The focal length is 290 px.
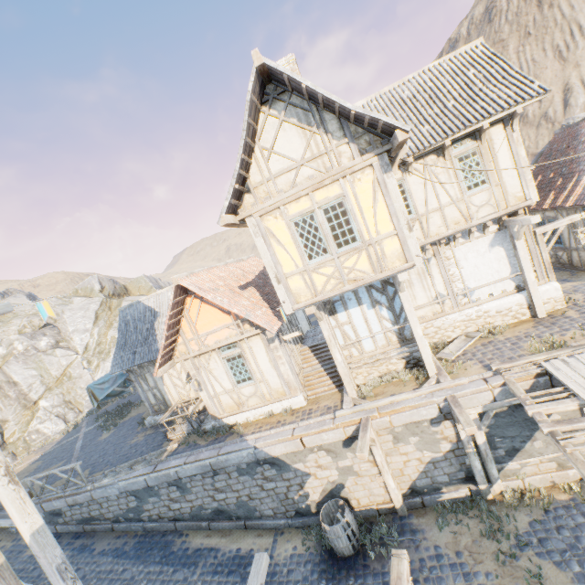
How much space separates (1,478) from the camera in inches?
201

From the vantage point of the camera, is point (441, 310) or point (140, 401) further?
point (140, 401)

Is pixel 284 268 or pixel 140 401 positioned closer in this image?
pixel 284 268

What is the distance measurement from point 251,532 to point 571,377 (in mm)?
10933

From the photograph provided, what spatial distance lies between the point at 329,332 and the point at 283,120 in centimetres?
634

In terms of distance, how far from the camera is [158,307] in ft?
52.4

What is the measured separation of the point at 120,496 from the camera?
1146cm

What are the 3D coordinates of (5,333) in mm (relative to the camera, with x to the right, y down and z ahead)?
(-32341, 4576, 32906)

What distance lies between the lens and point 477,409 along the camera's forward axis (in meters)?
8.20

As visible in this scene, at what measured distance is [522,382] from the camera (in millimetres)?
7883

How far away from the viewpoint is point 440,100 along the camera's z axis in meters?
10.2

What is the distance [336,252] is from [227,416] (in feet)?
27.5

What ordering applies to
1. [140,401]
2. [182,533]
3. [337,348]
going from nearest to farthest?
[337,348] < [182,533] < [140,401]

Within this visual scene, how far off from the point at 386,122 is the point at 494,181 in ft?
18.5

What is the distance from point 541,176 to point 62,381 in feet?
141

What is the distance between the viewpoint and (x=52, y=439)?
20.3 metres

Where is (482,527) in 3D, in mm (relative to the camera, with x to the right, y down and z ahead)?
(5185, 6434, 7996)

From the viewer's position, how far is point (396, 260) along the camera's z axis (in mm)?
7887

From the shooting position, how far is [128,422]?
17.6 meters

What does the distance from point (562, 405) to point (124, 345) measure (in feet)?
57.8

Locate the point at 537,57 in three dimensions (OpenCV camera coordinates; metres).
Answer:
(41.17, -39.48, 49.06)

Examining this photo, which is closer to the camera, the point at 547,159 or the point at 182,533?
the point at 182,533

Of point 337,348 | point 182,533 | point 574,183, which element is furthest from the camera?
point 574,183
